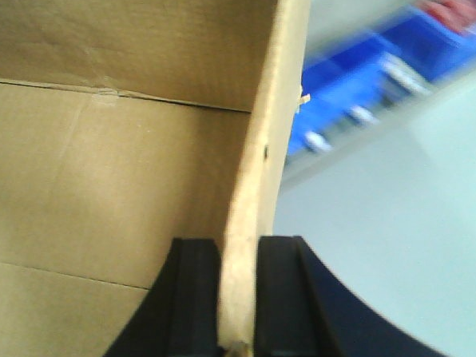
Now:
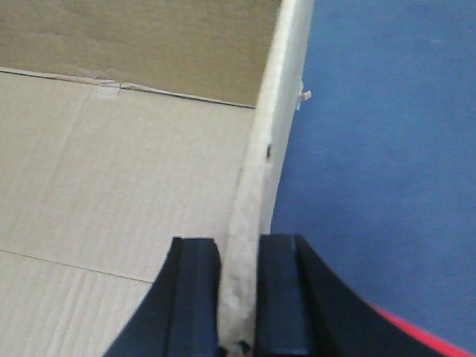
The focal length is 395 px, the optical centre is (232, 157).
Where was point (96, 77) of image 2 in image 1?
[93, 85]
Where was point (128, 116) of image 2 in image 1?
[128, 123]
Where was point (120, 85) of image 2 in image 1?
[118, 93]
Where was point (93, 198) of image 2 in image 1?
[94, 207]
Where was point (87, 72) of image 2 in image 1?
[84, 80]
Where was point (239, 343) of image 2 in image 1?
moved
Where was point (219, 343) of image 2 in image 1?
on the gripper
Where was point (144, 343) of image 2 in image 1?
on the gripper
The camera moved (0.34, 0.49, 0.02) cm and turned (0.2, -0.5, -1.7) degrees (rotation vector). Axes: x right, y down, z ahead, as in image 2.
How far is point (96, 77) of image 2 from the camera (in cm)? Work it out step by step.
In image 1: (93, 85)
Lens distortion: small
With the camera's turn undone = (93, 85) rotated by (-0.2, 0.5, 1.7) degrees = (99, 83)
Parallax in y = 83 - 77 = 6 px, too small to triangulate
Depth ≈ 34.0 cm
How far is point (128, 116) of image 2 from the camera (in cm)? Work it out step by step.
In image 1: (128, 123)
Lens distortion: small
With the camera's turn undone = (128, 123) rotated by (-0.2, 0.5, 1.7) degrees = (133, 121)
Parallax in x = 133 - 128 = 5 px, too small to triangulate
Depth ≈ 32.9 cm
